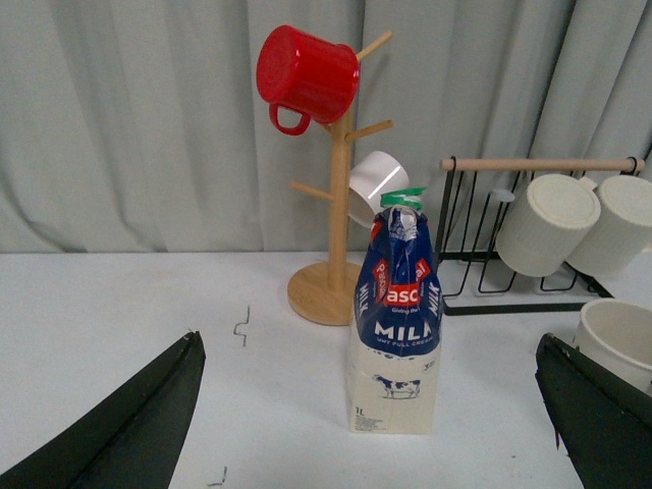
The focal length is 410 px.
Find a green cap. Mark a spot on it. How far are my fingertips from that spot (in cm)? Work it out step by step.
Where the fingertips would meet: at (361, 336), depth ≈ 10.2 cm
Green cap: at (409, 198), depth ≈ 28.9 cm
Ahead = object depth − fingertip depth = 28.9 − 10.2 = 18.7 cm
Right of the fingertips ≈ 5.0 cm
Down from the fingertips ≈ -5.9 cm
Straight-line distance = √(ahead² + right² + down²) = √(18.7² + 5.0² + (-5.9)²) = 20.2 cm
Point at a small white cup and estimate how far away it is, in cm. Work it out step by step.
Location: (553, 214)
Edge pixels: (509, 267), (581, 178)
Span in pixels = √((581 − 509)² + (267 − 178)²) = 114 px
True span ≈ 12.1 cm
Distance from the camera = focal length × true span / span in pixels = 410 × 12.1 / 114 = 43.5 cm
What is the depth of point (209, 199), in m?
0.554
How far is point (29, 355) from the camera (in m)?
0.440
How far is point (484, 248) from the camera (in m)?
0.616
